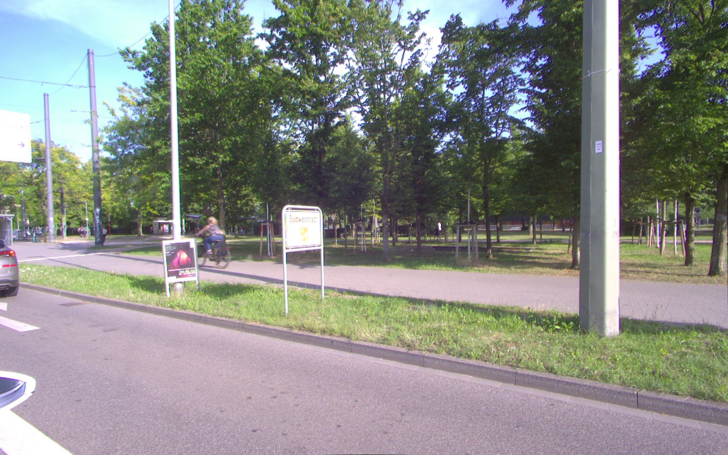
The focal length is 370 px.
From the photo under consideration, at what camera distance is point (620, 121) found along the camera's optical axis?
15.0 feet

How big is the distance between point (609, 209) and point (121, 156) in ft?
91.4

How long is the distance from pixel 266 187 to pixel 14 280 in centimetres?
896

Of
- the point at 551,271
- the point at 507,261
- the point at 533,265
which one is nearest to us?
the point at 551,271

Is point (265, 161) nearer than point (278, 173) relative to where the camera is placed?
No

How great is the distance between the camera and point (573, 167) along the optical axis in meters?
8.57

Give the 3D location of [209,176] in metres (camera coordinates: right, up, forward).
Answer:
(-7.13, 2.54, 17.08)

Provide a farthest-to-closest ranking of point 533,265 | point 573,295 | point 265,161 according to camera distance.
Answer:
point 265,161 → point 533,265 → point 573,295

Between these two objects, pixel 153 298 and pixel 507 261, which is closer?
pixel 153 298

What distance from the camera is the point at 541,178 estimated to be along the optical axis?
10872mm

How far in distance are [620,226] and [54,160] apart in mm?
52346

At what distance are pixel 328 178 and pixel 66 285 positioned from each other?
28.5 feet

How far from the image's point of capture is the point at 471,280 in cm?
875

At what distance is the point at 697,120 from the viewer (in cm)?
688

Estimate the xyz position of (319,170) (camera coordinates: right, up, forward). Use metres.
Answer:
(-1.74, 2.38, 14.55)

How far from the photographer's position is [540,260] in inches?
528

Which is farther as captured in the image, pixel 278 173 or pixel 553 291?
pixel 278 173

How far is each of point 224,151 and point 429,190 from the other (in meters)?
8.85

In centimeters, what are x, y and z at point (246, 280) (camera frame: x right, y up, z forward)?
(-302, -114, 954)

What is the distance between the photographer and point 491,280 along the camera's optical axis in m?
8.66

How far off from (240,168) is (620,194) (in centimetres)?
1639

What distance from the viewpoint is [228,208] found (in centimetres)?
2018

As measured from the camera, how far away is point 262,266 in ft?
40.5
